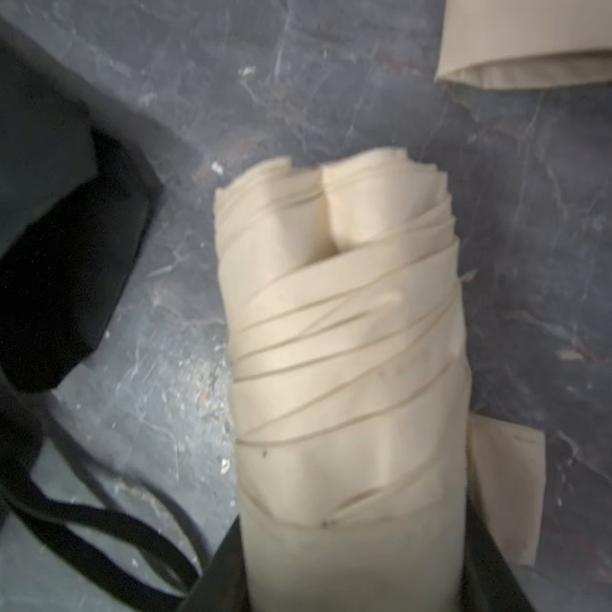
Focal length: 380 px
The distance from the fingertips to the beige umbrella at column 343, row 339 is 6 cm.
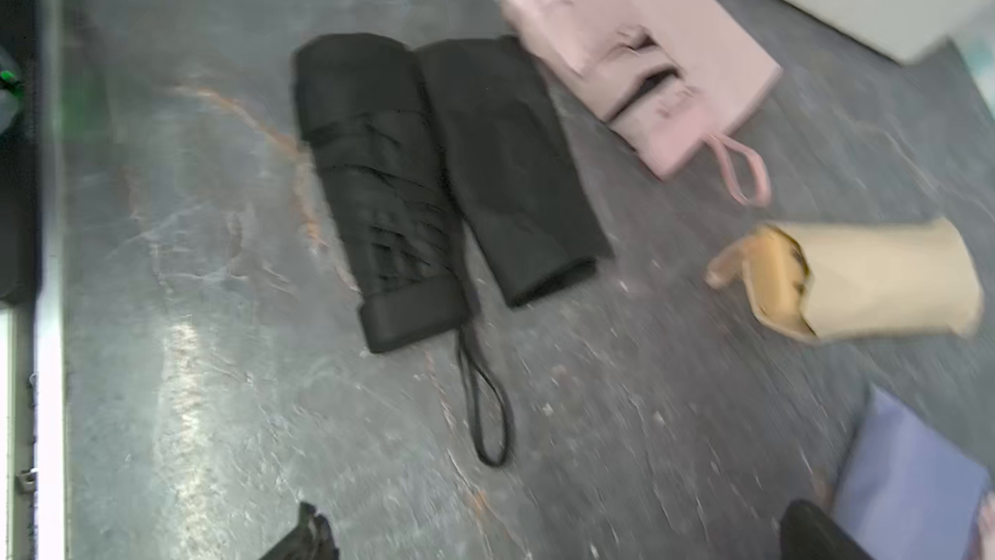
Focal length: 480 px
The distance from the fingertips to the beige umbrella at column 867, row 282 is 29 cm.
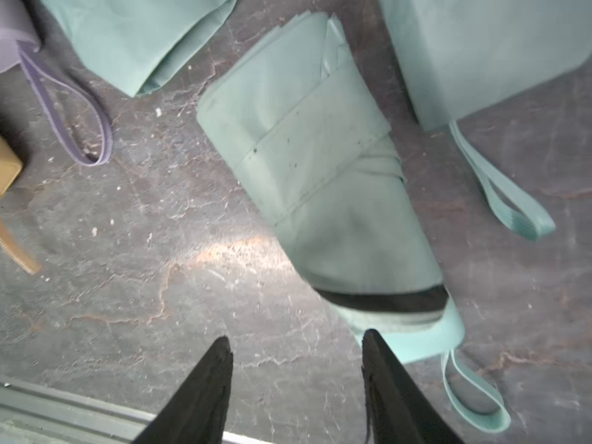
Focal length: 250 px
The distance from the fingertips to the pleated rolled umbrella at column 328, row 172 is 7 cm.
